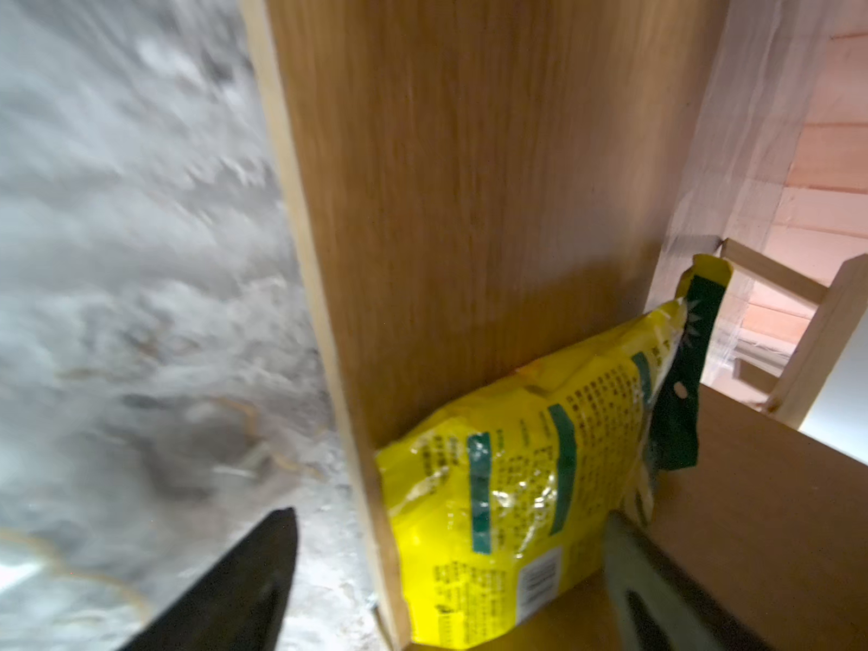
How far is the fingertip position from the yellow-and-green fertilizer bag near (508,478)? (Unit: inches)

Approx. 0.7 in

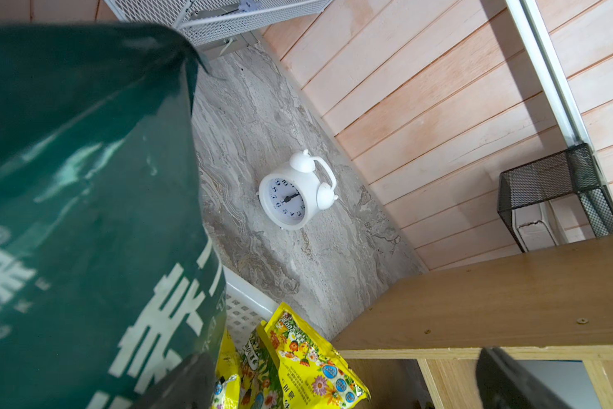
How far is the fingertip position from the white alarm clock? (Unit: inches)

Approx. 12.3 in

